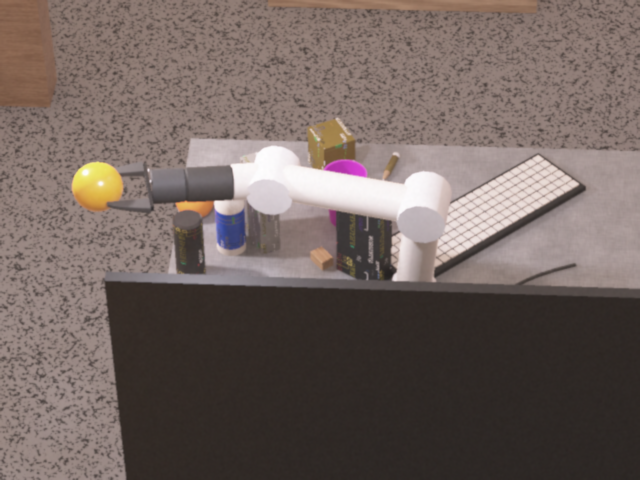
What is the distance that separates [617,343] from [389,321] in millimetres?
342

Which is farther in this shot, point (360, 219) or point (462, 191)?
point (462, 191)

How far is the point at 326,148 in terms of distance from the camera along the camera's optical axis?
12.746ft

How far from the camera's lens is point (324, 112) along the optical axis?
5385 mm

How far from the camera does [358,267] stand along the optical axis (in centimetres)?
372.0

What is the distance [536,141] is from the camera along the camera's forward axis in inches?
208.13

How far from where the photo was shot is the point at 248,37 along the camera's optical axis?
5.632 metres

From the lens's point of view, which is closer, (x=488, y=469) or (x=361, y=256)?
(x=488, y=469)

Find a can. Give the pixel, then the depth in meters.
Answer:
(189, 242), 3.673 meters

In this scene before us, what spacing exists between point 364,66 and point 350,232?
6.254ft

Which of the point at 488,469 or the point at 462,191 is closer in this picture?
the point at 488,469

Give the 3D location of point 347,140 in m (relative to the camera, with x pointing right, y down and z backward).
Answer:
(0.052, -0.186, -3.901)

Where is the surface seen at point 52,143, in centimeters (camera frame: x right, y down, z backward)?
(-68.1, -24.6, -530.3)

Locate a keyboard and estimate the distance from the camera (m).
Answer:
(498, 210), 3.853 m

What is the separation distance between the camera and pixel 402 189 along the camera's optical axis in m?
3.364

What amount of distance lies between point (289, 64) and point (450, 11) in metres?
0.498

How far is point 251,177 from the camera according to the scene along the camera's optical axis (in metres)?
3.465

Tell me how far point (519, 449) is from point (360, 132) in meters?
2.145

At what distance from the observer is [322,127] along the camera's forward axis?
3931mm
